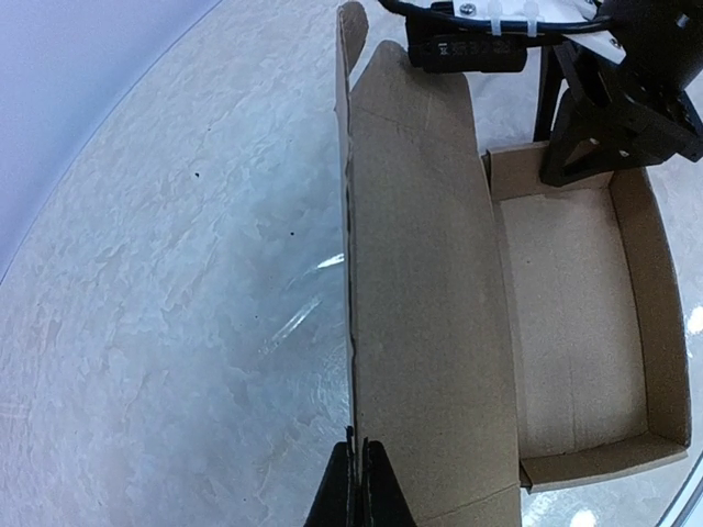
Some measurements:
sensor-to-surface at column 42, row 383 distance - 13 inches
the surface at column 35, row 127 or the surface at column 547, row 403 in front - The surface at column 547, row 403
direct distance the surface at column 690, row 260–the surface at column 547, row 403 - 6 inches
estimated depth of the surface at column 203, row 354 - 11 inches
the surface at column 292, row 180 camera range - 12 inches
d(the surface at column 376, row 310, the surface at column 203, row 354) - 8 inches
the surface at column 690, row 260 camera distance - 8 inches
